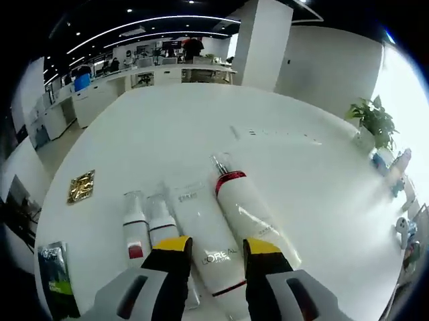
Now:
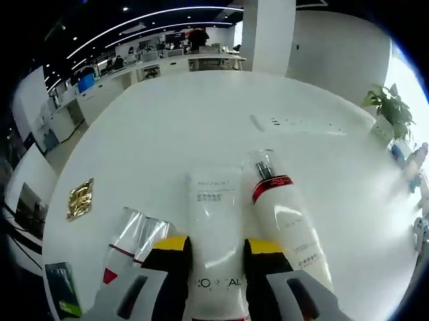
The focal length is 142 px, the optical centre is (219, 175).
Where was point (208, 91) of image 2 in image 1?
[195, 103]
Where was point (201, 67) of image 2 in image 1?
[193, 78]
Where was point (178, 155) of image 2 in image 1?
[166, 156]
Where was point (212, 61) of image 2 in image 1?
[205, 72]
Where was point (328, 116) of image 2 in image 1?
[306, 127]
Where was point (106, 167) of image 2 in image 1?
[103, 163]
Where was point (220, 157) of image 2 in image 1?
[200, 159]
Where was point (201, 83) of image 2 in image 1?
[190, 95]
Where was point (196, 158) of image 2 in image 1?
[181, 159]
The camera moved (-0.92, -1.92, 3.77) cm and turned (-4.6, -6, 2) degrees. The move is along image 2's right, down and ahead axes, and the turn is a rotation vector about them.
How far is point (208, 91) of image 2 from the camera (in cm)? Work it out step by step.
In image 1: (195, 103)
Lens distortion: too large to triangulate
Estimated depth ≈ 36.0 cm
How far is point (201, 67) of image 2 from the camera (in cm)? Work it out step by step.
In image 1: (193, 78)
Lens distortion: too large to triangulate
Estimated depth ≈ 226.8 cm
